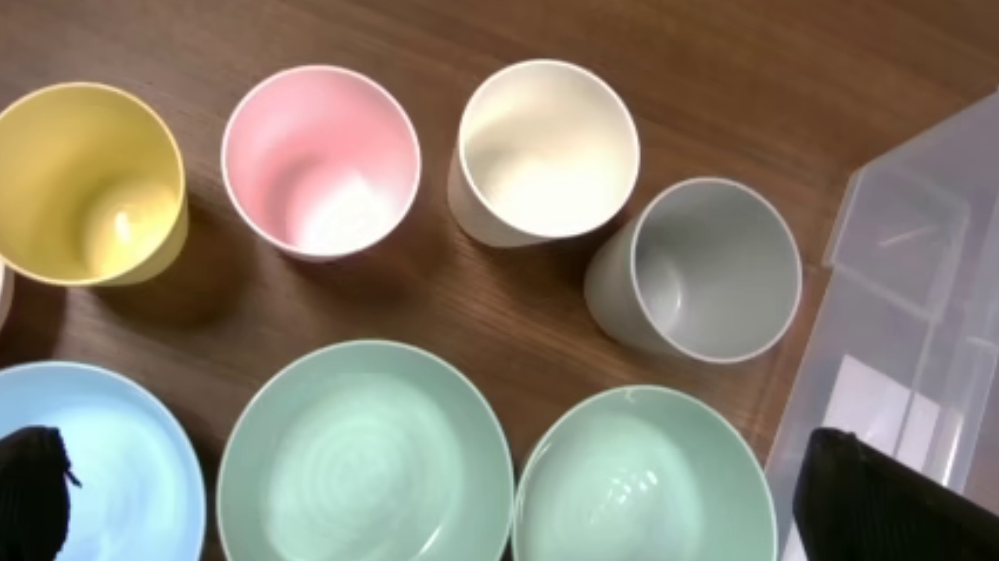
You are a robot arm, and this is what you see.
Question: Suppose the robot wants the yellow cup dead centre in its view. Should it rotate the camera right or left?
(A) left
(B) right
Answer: (A) left

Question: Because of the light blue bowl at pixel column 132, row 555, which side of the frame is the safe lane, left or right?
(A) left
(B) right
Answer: (B) right

